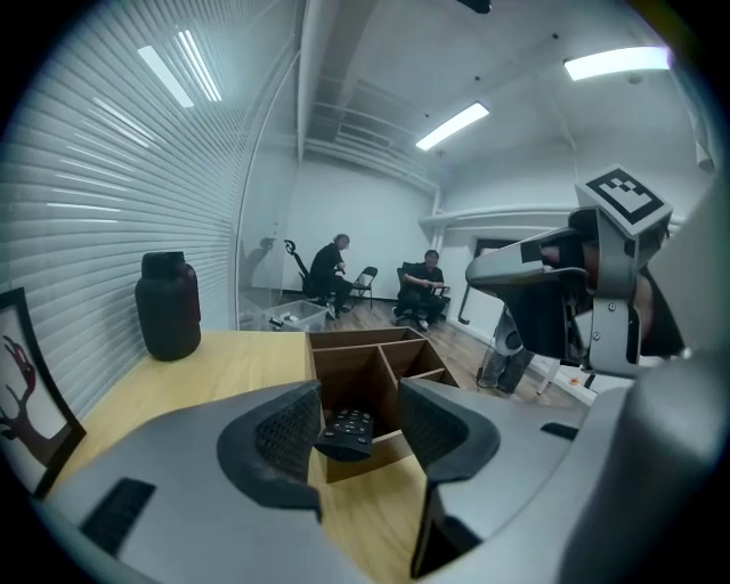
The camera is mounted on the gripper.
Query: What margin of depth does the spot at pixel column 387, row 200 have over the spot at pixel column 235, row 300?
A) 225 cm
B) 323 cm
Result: A
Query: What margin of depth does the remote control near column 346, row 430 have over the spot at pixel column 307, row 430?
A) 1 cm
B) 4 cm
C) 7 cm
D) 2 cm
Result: B
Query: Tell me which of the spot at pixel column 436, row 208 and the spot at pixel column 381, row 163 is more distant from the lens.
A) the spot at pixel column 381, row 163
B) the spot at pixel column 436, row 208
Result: B
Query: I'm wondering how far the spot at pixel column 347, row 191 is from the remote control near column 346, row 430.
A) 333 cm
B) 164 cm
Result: A
